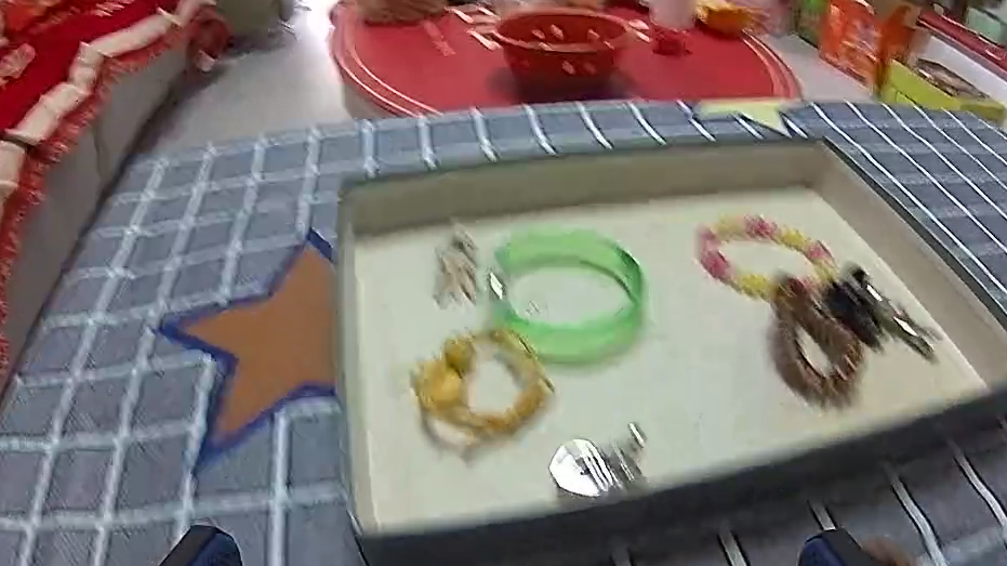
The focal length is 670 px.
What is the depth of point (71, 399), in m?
0.265
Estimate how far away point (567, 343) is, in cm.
27.2
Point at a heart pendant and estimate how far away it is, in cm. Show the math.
Position in the image: (598, 465)
Edges: (551, 478), (642, 455)
Span in the image = sqrt((642 - 551)^2 + (478 - 455)^2) = 94 px
Physical span ≈ 3.5 cm
Distance = focal length * physical span / span in the image = 670 * 3.5 / 94 = 24.9 cm
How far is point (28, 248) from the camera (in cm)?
85.0
